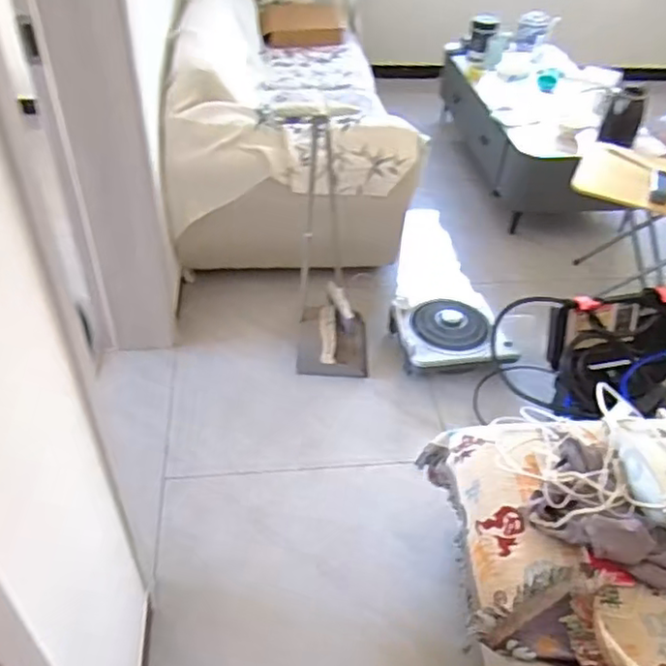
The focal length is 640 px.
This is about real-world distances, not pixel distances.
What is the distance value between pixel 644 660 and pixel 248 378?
1.291 meters

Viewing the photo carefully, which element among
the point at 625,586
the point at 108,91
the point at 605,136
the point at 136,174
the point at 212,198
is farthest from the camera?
the point at 605,136

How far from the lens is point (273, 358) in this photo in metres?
2.013

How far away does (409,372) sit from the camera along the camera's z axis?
2.044 metres

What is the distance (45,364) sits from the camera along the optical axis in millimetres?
876

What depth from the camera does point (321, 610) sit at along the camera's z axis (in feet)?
4.879

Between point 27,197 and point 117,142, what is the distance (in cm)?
87.4

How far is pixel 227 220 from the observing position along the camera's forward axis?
206.0 centimetres

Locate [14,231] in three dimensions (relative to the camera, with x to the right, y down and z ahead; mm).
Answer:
(-381, -121, 761)

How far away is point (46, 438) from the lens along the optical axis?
0.906 metres

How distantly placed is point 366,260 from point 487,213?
987mm

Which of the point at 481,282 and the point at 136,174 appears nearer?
the point at 136,174

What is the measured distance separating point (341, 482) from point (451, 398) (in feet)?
1.609

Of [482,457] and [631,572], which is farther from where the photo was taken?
[482,457]

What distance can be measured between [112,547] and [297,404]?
96.0cm

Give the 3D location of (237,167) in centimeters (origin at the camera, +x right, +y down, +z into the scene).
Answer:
(-29.4, -50.9, 196.2)

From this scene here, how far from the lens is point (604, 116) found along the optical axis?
8.245 ft

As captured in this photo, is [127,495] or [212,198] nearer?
[127,495]

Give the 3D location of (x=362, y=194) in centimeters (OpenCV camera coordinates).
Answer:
(9.4, -44.3, 203.2)

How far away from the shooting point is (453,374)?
200.4 centimetres

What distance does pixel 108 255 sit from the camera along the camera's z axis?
5.961 feet

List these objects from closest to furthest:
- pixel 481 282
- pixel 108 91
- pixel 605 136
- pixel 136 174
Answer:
pixel 108 91 < pixel 136 174 < pixel 605 136 < pixel 481 282

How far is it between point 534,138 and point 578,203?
0.325m
